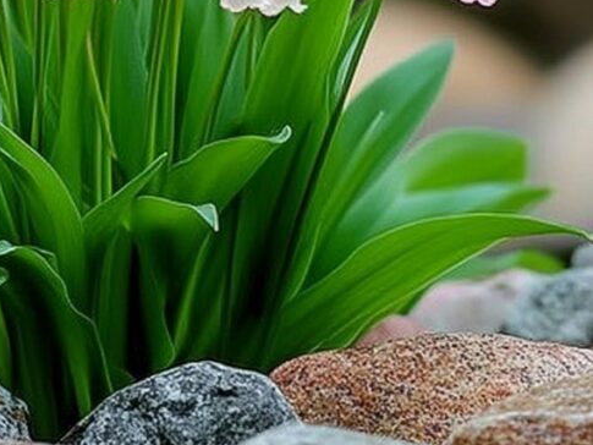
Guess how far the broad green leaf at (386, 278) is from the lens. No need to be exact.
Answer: 1.00 m.
